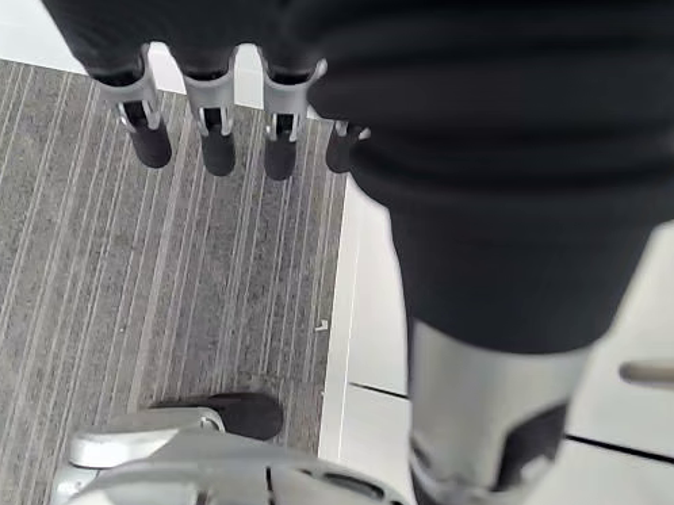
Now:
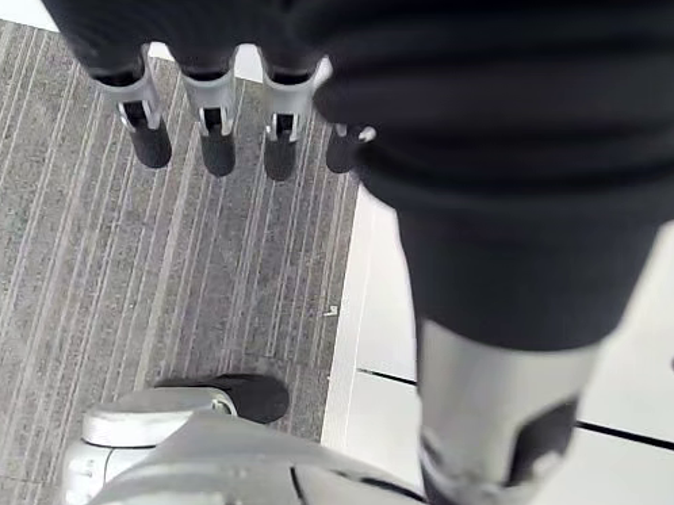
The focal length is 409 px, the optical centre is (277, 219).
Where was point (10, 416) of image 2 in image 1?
[3, 446]
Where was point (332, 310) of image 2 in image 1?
[323, 325]
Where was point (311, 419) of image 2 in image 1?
[307, 435]
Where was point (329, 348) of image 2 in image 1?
[322, 363]
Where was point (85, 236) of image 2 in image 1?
[75, 262]
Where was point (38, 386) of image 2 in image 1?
[31, 414]
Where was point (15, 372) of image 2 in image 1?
[7, 402]
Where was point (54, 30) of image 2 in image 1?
[40, 64]
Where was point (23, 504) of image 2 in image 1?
out of view
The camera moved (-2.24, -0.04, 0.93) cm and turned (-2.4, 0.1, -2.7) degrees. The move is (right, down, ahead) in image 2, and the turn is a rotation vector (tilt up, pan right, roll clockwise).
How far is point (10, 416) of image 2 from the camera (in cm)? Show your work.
Same point in image 1: (3, 446)
Lens distortion: small
Without the rotation = (3, 446) rotated by (2.4, -0.1, 2.7) degrees = (-2, 412)
Shift in x = -2 − 10 = -12 px
Pixels from centre = -2 − 277 = -279 px
Depth = (focal length × move right − pixels from centre × move ahead) / shift = (409 × (-2.24) − (-279) × 0.93) / (-12) = (-916.16 − (-259.47)) / (-12) = -656.69 / (-12) = 54.7 cm
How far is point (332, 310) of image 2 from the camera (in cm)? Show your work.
Same point in image 1: (323, 325)
Lens distortion: small
Without the rotation = (323, 325) rotated by (2.4, -0.1, 2.7) degrees = (317, 309)
Shift in x = 317 − 332 = -15 px
Pixels from centre = 317 − 277 = 40 px
Depth = (focal length × move right − pixels from centre × move ahead) / shift = (409 × (-2.24) − 40 × 0.93) / (-15) = (-916.16 − 37.2) / (-15) = -953.36 / (-15) = 63.6 cm
